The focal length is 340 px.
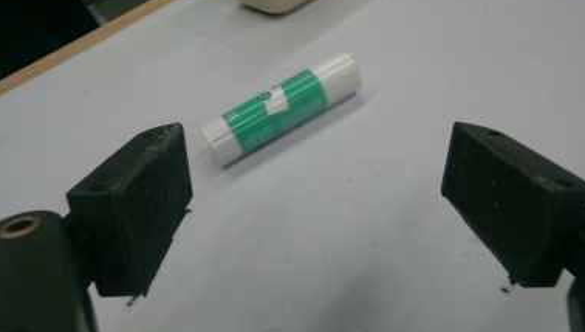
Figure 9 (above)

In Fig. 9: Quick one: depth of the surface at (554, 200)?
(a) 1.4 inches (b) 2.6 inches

b

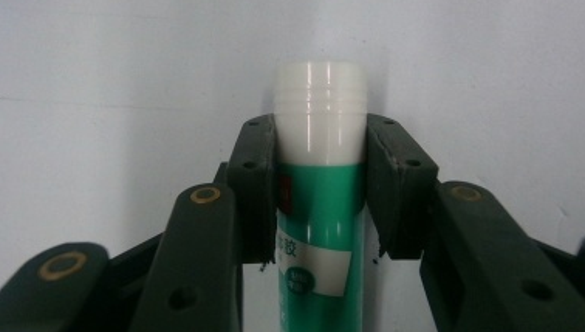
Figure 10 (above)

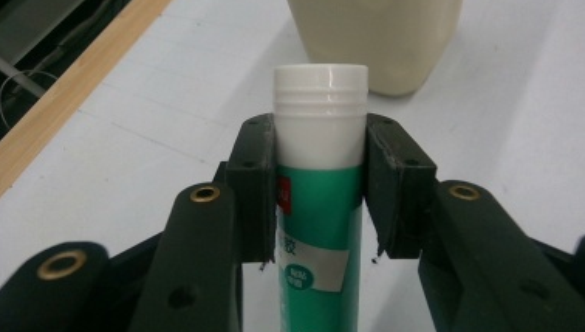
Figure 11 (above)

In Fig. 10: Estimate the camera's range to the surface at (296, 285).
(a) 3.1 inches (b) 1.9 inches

a

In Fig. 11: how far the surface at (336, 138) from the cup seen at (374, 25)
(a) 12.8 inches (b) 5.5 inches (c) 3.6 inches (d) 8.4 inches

c

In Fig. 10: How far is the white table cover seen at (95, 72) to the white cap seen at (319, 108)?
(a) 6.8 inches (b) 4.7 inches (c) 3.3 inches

c

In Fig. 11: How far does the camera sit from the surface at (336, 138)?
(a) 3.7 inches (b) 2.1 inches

a

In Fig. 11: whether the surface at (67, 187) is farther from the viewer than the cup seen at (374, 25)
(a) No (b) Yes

b

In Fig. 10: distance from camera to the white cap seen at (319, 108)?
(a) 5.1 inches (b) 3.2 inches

b

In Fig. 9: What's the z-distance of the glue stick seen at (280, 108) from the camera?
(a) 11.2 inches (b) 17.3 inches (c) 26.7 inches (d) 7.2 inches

d

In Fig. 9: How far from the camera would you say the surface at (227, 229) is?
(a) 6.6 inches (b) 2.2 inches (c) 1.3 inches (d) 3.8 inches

a

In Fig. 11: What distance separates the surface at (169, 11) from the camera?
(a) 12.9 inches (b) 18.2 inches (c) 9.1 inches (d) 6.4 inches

a

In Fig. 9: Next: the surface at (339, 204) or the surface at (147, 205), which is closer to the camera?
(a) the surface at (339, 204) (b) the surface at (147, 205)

b

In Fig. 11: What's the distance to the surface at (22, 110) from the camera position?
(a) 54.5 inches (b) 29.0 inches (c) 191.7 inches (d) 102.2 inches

a

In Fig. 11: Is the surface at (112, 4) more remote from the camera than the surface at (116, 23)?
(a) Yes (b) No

a

